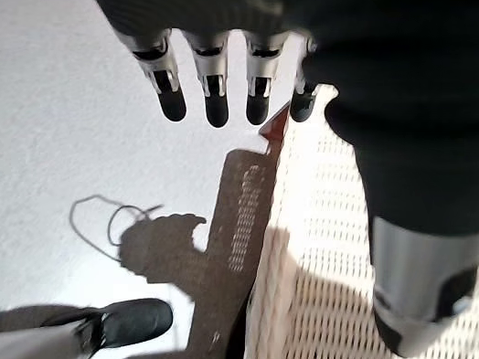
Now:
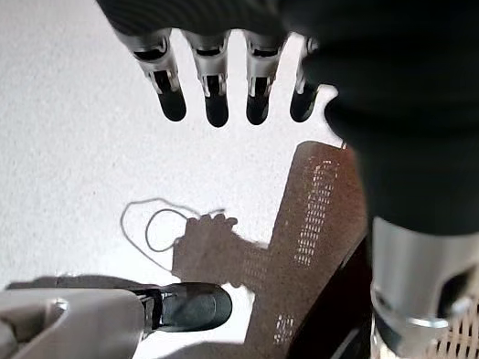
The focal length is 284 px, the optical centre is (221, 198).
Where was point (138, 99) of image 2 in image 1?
[61, 116]
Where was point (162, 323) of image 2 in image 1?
[104, 343]
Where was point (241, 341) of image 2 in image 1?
[185, 342]
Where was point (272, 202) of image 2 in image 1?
[206, 210]
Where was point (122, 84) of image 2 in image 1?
[43, 102]
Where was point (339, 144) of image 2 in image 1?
[264, 150]
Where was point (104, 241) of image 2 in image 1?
[38, 267]
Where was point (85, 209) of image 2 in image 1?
[13, 237]
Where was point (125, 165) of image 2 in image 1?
[53, 187]
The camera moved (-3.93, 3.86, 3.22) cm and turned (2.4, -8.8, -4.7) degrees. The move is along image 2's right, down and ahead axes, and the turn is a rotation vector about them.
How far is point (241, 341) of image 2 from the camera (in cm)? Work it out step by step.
Match in image 1: (185, 342)
Lens distortion: small
Without the rotation = (185, 342) rotated by (-2.4, 8.8, 4.7) degrees = (216, 354)
Disparity in x = 216 - 241 = -25 px
Pixels from centre = 216 - 221 = -5 px
Depth = (focal length · move right - pixels from centre · move ahead) / disparity = (284 · (-3.93) - (-5) · 3.22) / (-25) = (-1116.12 - (-16.1)) / (-25) = -1100.02 / (-25) = 44.0 cm
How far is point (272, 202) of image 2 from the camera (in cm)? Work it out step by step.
Match in image 1: (206, 210)
Lens distortion: small
Without the rotation = (206, 210) rotated by (-2.4, 8.8, 4.7) degrees = (248, 223)
Disparity in x = 248 - 272 = -24 px
Pixels from centre = 248 - 221 = 27 px
Depth = (focal length · move right - pixels from centre · move ahead) / disparity = (284 · (-3.93) - 27 · 3.22) / (-24) = (-1116.12 - 86.94) / (-24) = -1203.06 / (-24) = 50.1 cm
